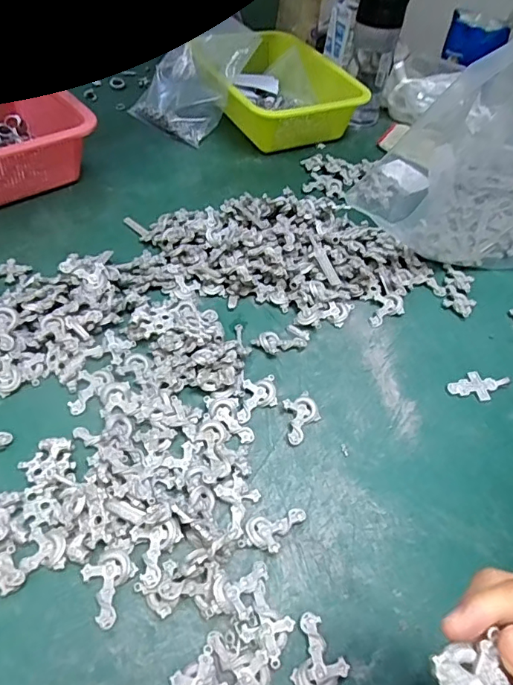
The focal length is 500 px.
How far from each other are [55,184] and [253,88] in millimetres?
397

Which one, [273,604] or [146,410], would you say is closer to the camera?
[273,604]

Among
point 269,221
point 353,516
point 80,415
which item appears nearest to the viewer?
point 353,516

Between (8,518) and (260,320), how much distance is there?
27.4 cm

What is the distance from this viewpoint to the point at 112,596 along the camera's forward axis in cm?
31.9

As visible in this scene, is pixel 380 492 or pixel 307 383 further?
pixel 307 383

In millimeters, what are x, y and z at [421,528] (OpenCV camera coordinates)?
(121, 136, 367)

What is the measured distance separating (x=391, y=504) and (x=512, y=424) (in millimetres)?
142

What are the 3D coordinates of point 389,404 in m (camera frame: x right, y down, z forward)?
(0.118, 0.055, 0.441)

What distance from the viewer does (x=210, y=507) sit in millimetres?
358

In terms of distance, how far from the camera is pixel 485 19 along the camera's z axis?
225.5cm

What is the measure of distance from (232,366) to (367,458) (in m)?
0.135

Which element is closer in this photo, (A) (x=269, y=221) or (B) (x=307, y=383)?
(B) (x=307, y=383)

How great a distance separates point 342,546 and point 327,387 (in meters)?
0.140

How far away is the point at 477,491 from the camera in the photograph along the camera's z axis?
38.9cm

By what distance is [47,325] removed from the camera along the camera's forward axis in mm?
441

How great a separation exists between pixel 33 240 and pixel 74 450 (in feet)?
0.911

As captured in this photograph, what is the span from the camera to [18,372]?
16.53 inches

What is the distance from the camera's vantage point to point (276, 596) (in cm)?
32.9

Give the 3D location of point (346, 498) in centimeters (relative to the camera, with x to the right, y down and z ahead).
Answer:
(6.9, 11.8, 37.9)

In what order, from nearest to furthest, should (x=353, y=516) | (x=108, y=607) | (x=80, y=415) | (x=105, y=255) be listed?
(x=108, y=607)
(x=353, y=516)
(x=80, y=415)
(x=105, y=255)

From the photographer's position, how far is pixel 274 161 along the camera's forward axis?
0.718 meters

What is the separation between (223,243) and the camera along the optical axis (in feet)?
1.766
